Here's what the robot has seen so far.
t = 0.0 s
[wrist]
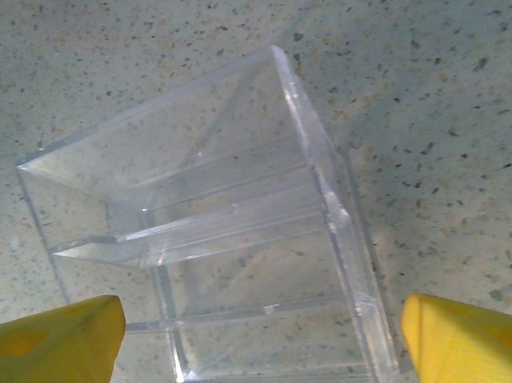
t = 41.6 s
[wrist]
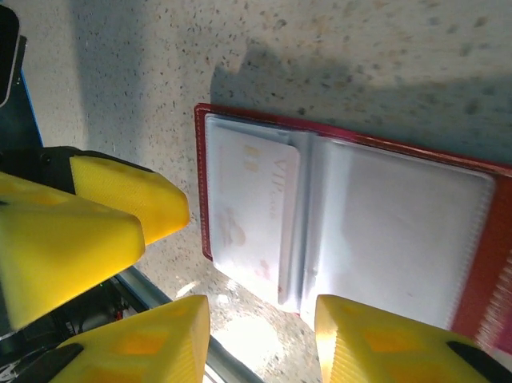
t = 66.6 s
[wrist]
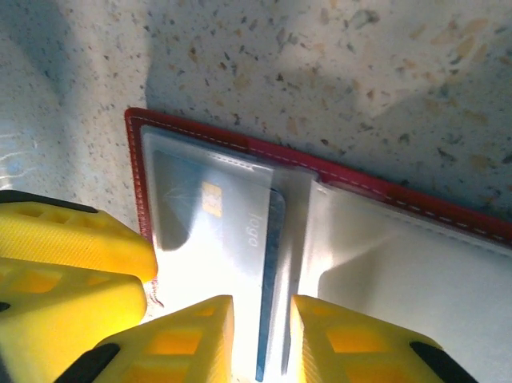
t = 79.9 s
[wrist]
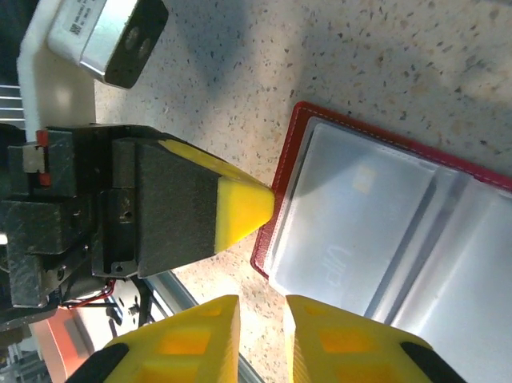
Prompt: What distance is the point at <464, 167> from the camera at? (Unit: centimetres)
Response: The depth of the point at <464, 167> is 11.0 centimetres.

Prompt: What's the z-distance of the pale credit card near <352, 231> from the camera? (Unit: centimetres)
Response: In camera coordinates, the pale credit card near <352, 231> has a depth of 13.8 centimetres.

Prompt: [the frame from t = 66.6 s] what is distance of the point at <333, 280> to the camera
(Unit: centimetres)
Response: The distance between the lens and the point at <333, 280> is 9.0 centimetres.

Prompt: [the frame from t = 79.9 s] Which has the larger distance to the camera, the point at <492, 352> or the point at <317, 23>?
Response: Between the point at <492, 352> and the point at <317, 23>, the greater distance from the camera belongs to the point at <317, 23>.

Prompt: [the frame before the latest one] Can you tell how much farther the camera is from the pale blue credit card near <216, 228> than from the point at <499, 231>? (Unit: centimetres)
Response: Depth-wise, the pale blue credit card near <216, 228> exceeds the point at <499, 231> by 4.6 centimetres.

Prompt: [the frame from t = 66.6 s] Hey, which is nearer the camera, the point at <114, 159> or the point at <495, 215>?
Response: Out of the point at <114, 159> and the point at <495, 215>, closest to the camera is the point at <495, 215>.

